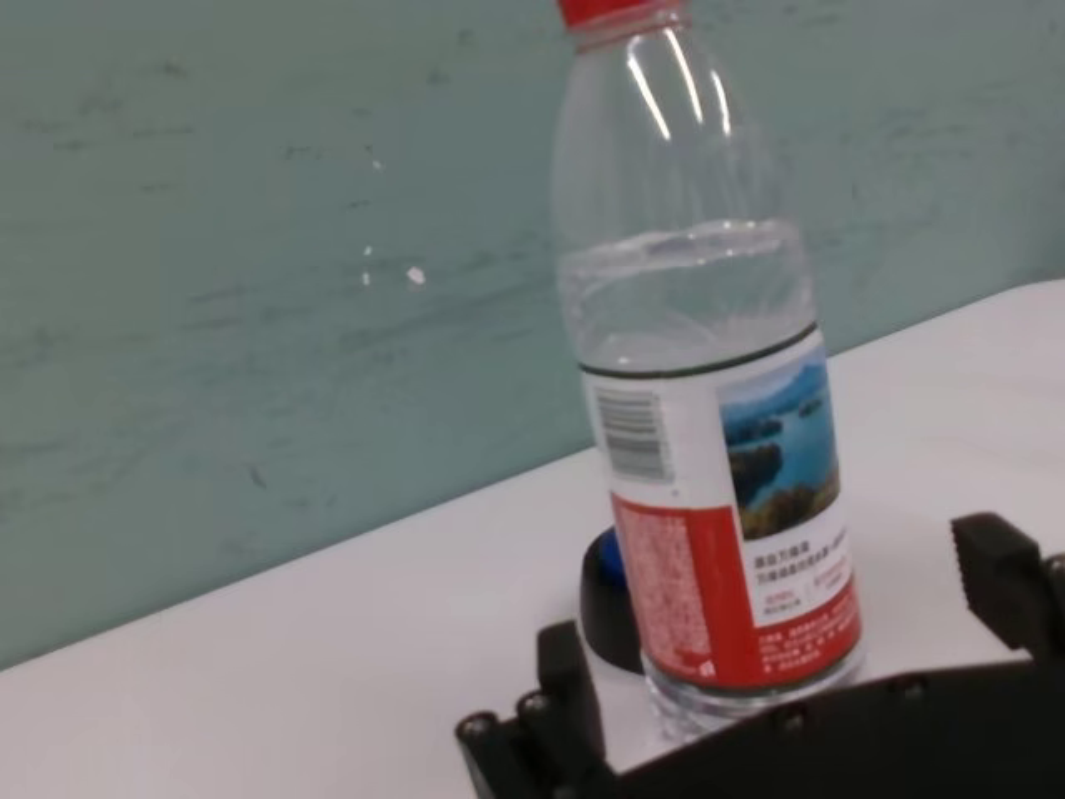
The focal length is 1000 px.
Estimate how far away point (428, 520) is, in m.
0.533
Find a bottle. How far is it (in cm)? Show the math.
Location: (686, 287)
Edges: (583, 378), (817, 326)
Apparent size = sqrt((817 - 583)**2 + (378 - 326)**2) = 240 px
Physical size ~ 6.0 cm
Depth = focal length * physical size / apparent size = 1000 * 6.0 / 240 = 25.0 cm
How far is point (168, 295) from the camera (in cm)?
47.3
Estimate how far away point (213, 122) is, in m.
0.466
